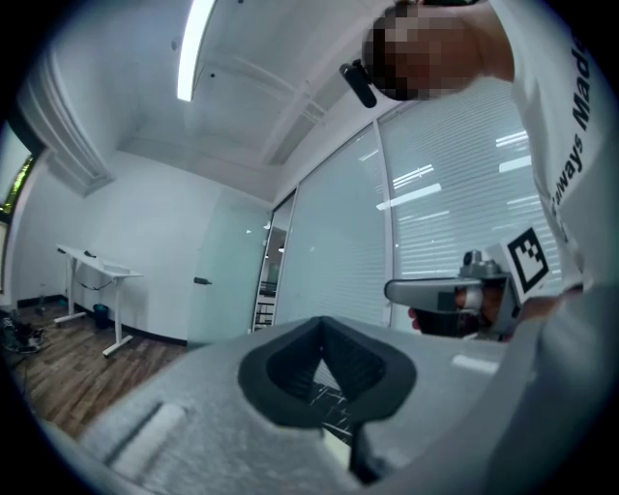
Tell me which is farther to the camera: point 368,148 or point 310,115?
point 310,115

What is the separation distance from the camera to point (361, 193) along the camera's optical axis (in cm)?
83.7

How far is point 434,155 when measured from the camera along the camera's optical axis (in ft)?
1.66

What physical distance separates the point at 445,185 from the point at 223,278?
235.3 cm

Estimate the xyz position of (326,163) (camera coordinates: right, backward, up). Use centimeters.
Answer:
(10.5, -131.1, 80.0)

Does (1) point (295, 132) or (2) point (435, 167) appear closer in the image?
(2) point (435, 167)

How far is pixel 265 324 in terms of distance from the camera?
2326 millimetres

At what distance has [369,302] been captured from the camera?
1.999 ft

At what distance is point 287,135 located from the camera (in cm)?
213.4

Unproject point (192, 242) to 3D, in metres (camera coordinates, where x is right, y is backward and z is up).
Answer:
(-1.687, -1.671, 0.053)

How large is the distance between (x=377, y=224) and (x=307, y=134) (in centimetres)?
230.5

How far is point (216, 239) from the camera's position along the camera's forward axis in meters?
1.81

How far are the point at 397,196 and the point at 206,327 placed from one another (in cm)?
245.6

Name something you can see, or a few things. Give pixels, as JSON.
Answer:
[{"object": "table", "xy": [328, 398]}, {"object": "white desk", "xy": [93, 263]}]

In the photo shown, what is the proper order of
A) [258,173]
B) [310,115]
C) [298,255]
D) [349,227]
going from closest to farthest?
[349,227] → [298,255] → [310,115] → [258,173]

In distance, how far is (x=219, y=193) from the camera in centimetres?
197.6

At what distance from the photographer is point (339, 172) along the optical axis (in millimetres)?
1078

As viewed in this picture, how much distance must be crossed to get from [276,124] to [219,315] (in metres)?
2.98
